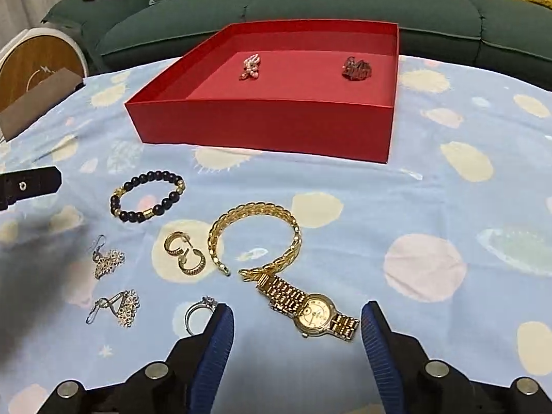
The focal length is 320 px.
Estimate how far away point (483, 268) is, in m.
0.166
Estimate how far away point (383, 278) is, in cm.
17.2
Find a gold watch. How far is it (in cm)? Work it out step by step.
Pixel: (314, 313)
Endpoints: (297, 328), (311, 293)
Size in pixels = sqrt((311 - 297)^2 + (328 - 293)^2) = 38 px
Real size: about 2.0 cm
Distance from the camera = focal length * real size / size in pixels = 320 * 2.0 / 38 = 16.8 cm
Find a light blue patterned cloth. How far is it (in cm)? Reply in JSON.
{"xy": [523, 234], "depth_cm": 17.7}
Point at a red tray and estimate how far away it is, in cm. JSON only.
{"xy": [299, 106], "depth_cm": 21.4}
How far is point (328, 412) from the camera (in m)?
0.130
